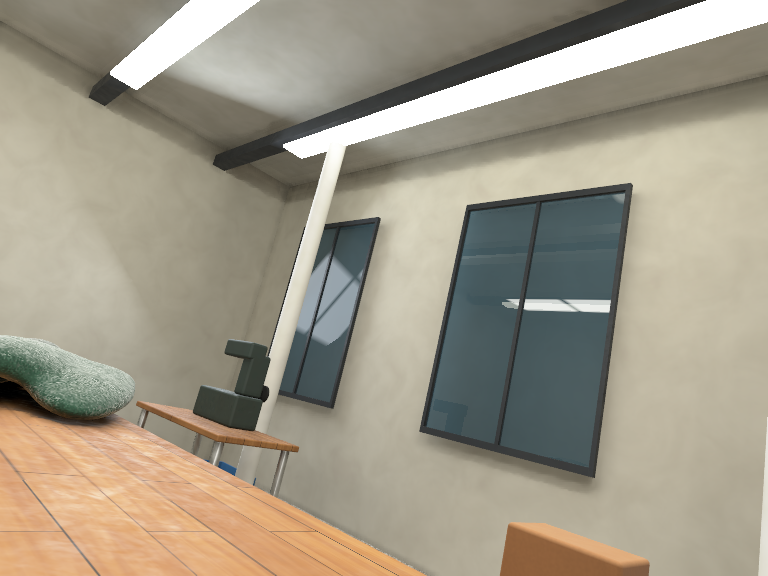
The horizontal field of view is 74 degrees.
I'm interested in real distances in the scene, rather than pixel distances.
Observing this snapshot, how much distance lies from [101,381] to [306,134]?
11.485 feet

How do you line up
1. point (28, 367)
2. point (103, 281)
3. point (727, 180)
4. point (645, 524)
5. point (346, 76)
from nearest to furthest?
point (28, 367)
point (645, 524)
point (727, 180)
point (346, 76)
point (103, 281)

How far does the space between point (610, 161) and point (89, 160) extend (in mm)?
4852

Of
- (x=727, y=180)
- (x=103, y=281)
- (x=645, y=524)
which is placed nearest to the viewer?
(x=645, y=524)

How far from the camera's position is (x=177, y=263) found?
18.999 feet

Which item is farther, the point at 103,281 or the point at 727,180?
the point at 103,281

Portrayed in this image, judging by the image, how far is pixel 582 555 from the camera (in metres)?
0.817

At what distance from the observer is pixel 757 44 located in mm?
3025

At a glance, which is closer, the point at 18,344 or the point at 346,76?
the point at 18,344

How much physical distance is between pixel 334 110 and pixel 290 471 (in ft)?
11.316

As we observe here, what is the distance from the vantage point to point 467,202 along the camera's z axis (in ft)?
15.080

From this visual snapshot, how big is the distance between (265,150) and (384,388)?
2781mm

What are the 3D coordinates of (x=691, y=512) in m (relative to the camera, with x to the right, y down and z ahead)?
(1.658, 1.210, 2.756)

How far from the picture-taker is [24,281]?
4.768 metres

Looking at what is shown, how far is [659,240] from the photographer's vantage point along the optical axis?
3341mm

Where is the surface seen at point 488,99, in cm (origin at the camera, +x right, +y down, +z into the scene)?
(74.7, -134.7, 365.3)

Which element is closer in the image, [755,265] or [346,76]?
[755,265]

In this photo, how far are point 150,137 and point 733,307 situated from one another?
5.548 m

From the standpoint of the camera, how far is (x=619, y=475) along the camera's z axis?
3.050m

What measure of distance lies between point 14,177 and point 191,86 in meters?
1.818

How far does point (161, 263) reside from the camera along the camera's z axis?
5.664 meters

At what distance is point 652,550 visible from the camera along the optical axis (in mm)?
2819

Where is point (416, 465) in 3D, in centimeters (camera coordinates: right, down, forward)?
(25.7, 140.5, 404.8)
